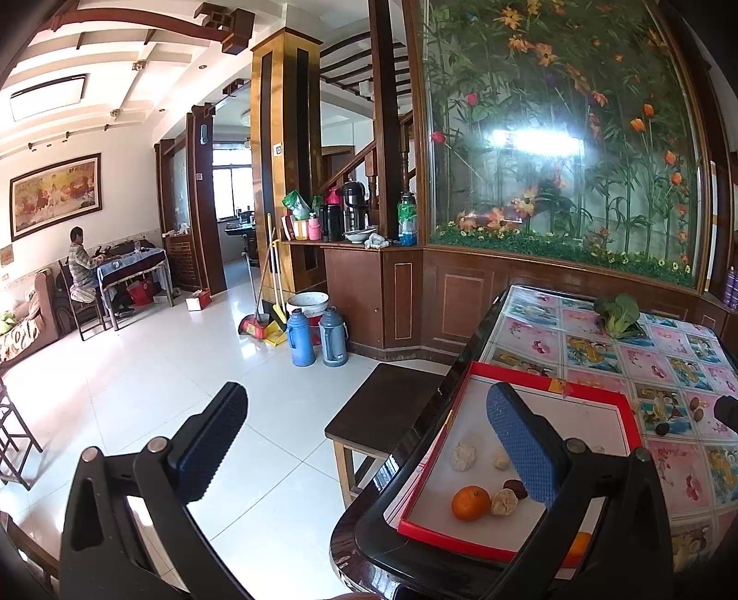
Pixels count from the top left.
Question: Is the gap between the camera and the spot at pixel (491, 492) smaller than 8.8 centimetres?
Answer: no

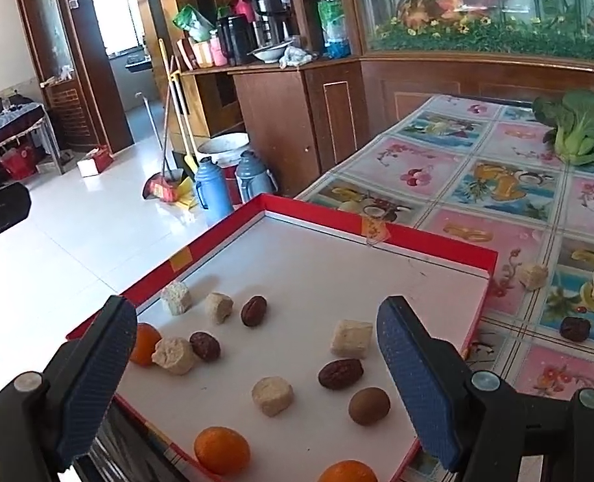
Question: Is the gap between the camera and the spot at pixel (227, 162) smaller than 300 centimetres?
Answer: yes

